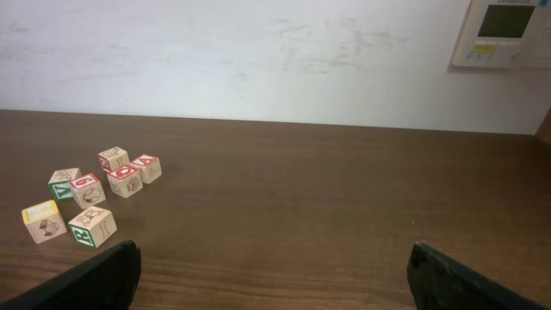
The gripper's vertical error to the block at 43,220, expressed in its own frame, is 12.3 cm down.
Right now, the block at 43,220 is 33.4 cm from the gripper tips.
